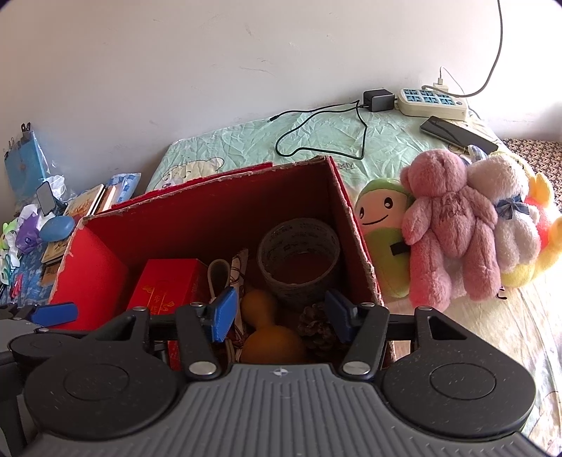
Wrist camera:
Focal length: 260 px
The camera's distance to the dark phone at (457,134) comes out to 0.403 metres.
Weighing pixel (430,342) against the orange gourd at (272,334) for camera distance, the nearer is pixel (430,342).
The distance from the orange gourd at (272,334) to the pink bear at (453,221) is 0.180 metres.
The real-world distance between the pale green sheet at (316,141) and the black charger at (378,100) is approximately 0.181 metres.
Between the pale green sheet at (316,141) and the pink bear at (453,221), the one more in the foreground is the pink bear.
